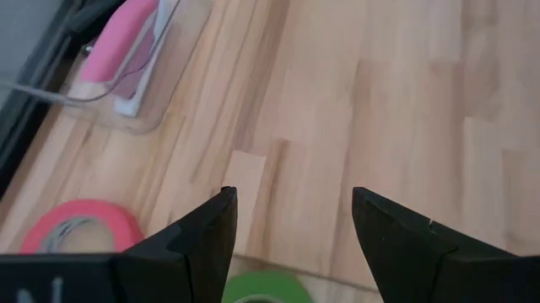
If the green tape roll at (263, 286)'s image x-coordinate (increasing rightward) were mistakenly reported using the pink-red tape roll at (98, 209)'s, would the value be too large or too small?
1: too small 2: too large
1
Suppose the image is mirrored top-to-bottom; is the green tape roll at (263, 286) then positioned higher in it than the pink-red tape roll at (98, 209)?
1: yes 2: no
1
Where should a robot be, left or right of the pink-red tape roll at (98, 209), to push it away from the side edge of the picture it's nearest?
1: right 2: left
2
